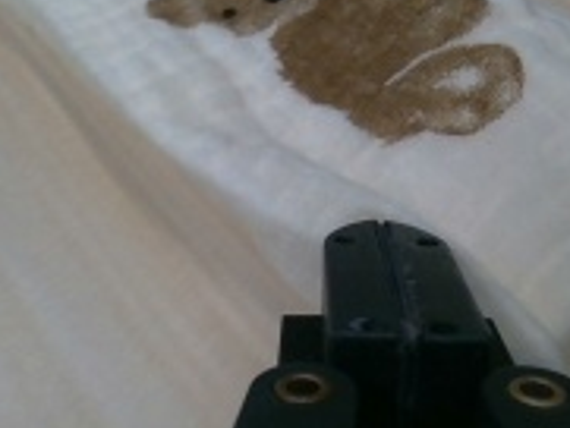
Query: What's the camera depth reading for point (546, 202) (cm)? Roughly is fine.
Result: 9 cm
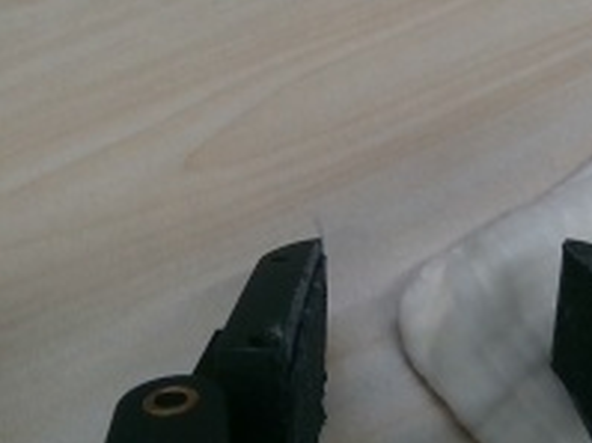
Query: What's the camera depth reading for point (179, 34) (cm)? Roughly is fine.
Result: 16 cm
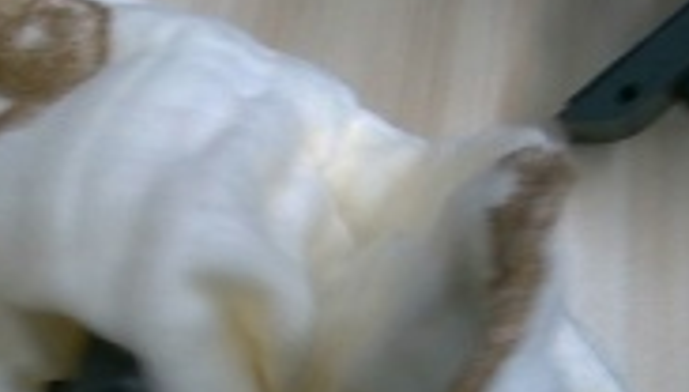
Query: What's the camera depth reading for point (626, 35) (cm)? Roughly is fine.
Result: 20 cm
